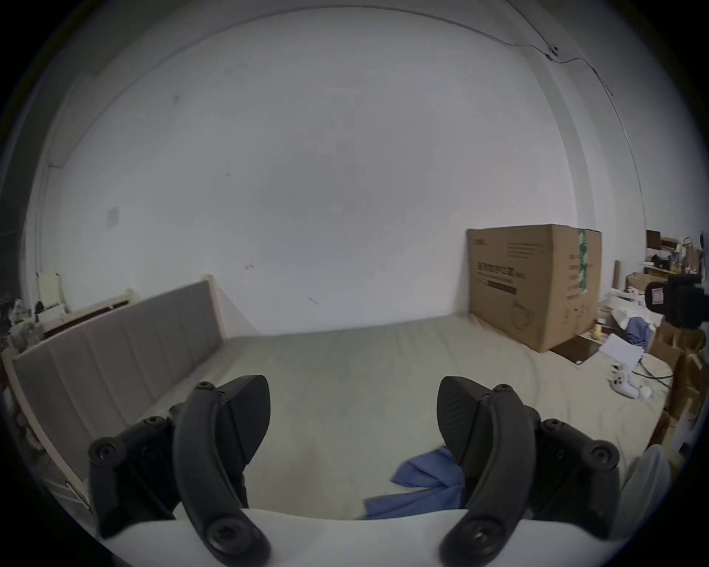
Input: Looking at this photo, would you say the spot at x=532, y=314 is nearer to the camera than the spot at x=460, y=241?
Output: yes
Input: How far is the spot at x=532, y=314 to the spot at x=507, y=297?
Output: 173mm
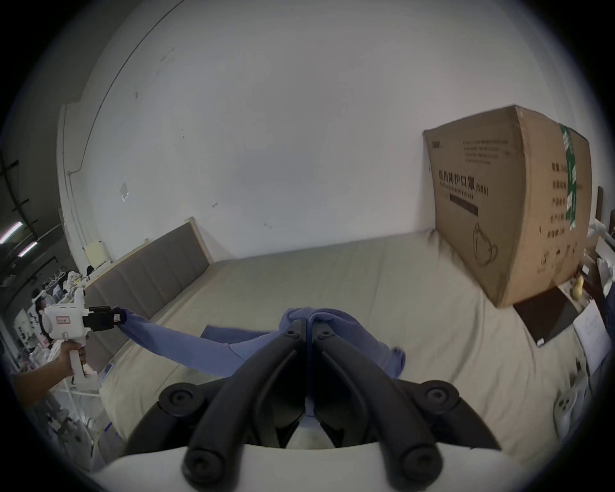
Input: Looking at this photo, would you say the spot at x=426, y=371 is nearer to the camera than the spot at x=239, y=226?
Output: yes
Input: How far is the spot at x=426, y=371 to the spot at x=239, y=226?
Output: 1146mm
